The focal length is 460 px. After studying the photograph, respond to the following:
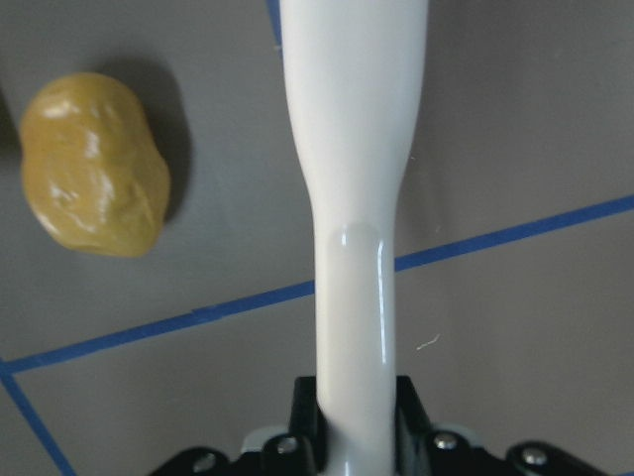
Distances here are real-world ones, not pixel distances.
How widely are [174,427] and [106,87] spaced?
0.230 meters

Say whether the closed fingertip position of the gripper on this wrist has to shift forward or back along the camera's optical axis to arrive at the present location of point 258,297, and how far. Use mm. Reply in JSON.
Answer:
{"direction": "forward", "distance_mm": 128}

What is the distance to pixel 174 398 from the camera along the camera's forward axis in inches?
12.32

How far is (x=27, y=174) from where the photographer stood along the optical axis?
0.215m

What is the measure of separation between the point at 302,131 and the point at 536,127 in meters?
0.179

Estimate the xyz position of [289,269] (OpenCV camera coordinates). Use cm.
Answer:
(-1.8, 1.8, 28.1)

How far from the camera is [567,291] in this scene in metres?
0.300

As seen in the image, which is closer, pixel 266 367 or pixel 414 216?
pixel 414 216

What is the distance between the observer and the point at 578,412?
34.0cm

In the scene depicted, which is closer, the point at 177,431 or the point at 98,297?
the point at 98,297

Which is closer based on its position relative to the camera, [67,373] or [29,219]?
[29,219]

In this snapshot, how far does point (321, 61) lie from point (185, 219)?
16.3 cm

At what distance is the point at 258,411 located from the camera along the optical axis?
0.321 m

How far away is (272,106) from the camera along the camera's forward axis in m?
0.245

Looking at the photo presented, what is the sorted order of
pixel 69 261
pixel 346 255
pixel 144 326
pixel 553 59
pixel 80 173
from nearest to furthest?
pixel 346 255
pixel 80 173
pixel 553 59
pixel 69 261
pixel 144 326

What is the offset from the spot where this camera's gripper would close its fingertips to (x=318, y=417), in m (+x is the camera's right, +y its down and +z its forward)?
(-0.012, -0.006, -0.027)

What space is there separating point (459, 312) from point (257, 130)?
17.3 centimetres

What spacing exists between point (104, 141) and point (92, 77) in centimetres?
3.3

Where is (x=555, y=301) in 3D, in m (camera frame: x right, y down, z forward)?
(0.156, 0.041, 0.302)

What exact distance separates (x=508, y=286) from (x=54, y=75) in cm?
28.7

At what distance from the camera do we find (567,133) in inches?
10.24

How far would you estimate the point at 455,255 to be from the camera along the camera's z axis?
285 millimetres

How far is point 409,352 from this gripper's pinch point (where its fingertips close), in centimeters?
15.8

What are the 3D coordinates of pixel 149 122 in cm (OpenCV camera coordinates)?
(-9.0, -6.2, 24.4)

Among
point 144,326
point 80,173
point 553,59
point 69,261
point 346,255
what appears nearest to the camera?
point 346,255

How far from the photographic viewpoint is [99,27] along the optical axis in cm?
22.5

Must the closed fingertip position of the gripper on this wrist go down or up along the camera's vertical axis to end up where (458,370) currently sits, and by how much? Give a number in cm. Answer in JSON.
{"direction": "down", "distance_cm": 3.3}
